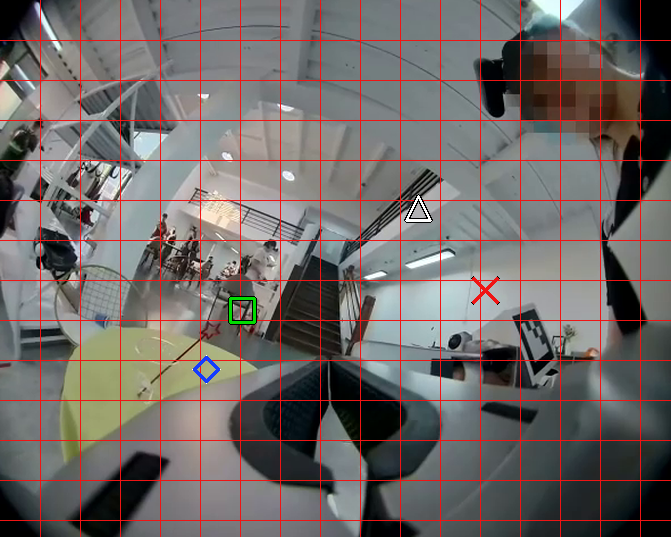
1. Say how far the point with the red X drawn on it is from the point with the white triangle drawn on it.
5.3 ft
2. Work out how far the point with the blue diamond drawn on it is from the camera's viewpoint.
1.4 ft
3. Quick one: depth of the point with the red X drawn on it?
7.0 ft
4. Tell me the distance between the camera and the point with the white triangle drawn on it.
8.0 ft
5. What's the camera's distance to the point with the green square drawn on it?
8.5 ft
